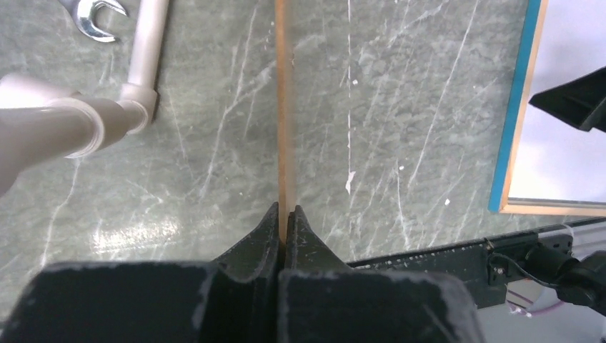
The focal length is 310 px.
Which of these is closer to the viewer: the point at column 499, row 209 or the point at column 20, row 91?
Pretty sure it's the point at column 20, row 91.
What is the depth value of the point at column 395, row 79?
Depth: 16.8 inches.
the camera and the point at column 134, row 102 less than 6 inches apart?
no
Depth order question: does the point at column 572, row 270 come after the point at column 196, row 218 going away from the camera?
yes
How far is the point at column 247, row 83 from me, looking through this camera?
Roughly 14.5 inches from the viewpoint.
